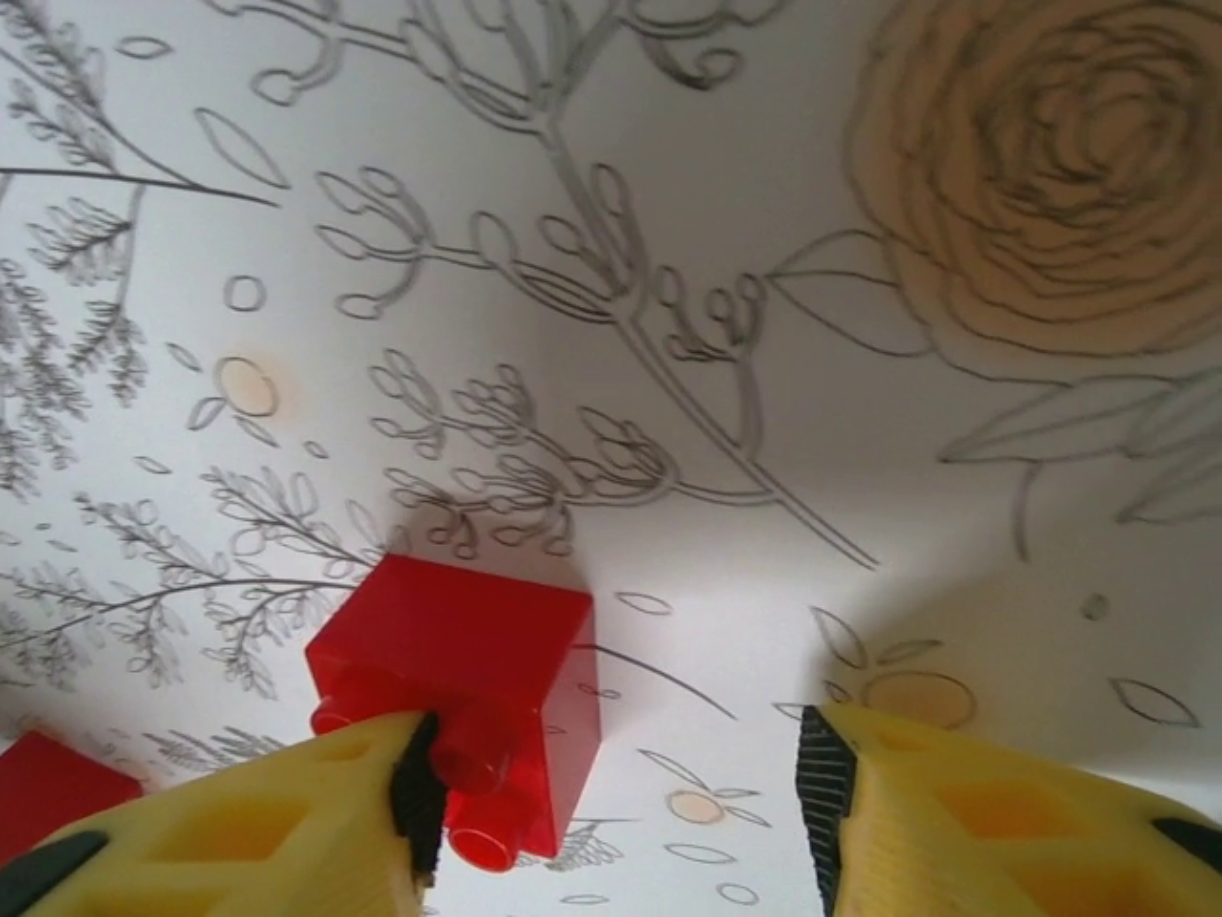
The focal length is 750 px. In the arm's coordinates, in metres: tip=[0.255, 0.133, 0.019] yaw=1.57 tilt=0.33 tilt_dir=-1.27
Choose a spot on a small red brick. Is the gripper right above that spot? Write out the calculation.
Small red brick: pixel (468, 669)
Where the gripper would land: (650, 675)
Gap right in the image ≈ -0.018 m
Gap up in the image ≈ 0.012 m
Image right, in the arm's axes = (cos(yaw), sin(yaw)) = (cos(1.57), sin(1.57)) = (0.001, 1.000)
Image up, in the arm's axes = (-sin(yaw), cos(yaw)) = (-1.000, 0.001)
Move = gap right · image right + gap up · image up = -0.018 · (0.001, 1.000) + 0.012 · (-1.000, 0.001) = (-0.012, -0.018) m
New position = tip + move = (0.255, 0.133) + (-0.012, -0.018) = (0.243, 0.115) m
Distance to move = √((-0.012)² + (-0.018)²) = 0.022 m
Lined up (within 0.02 m)? 0.022 ≥ 0.02, so no
